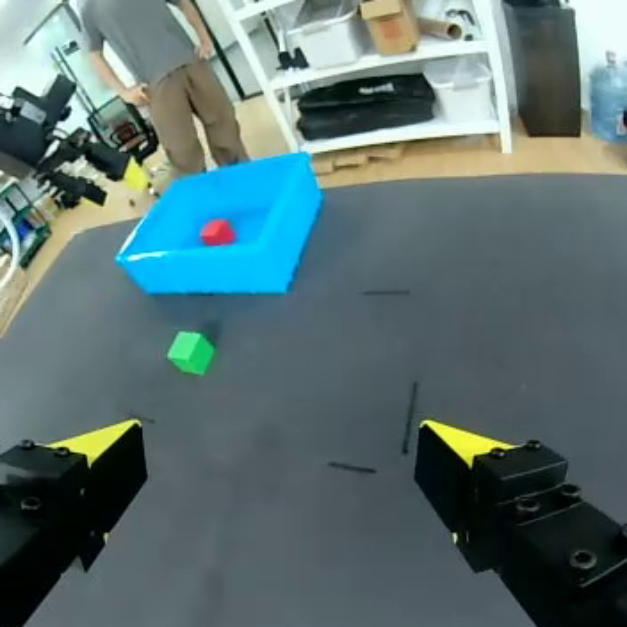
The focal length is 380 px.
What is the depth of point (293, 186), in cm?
39.3
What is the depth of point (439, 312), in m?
0.31
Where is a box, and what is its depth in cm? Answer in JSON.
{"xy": [269, 257], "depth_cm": 36.2}
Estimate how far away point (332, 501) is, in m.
0.24
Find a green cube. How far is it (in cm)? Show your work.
Pixel: (187, 351)
Edge pixels: (171, 342), (211, 362)
Size in the image = √((211 - 171)² + (362 - 342)²) = 45 px
Real size ≈ 4.5 cm
Distance from the camera = focal length · real size / size in the image = 380 · 4.5 / 45 = 38.0 cm
